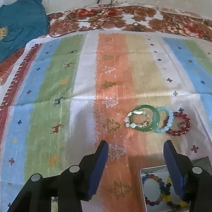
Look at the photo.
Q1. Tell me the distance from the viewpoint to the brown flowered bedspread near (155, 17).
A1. 68.9 centimeters.

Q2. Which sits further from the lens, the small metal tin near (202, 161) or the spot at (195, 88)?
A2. The spot at (195, 88).

